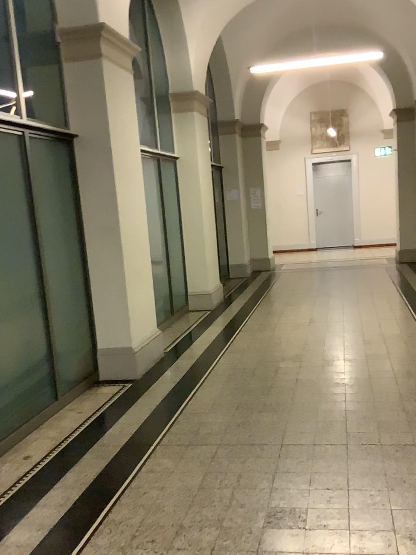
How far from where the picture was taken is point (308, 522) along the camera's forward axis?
2932 mm

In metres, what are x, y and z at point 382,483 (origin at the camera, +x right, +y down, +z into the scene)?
(0.91, 1.07, 3.24)

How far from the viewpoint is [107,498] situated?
11.0 feet

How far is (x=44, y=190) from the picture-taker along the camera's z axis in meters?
4.99

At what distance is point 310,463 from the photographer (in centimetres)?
360

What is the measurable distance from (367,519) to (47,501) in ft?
5.53

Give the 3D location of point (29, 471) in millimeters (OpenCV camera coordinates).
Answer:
(-1066, 1163, 3816)

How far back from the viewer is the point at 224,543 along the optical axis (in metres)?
2.82

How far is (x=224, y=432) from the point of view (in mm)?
4225

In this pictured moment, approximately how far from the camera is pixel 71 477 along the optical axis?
12.1ft

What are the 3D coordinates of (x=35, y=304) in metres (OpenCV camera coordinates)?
(-1.28, 0.20, 4.79)

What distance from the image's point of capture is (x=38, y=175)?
4888mm

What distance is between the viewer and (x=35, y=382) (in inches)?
187
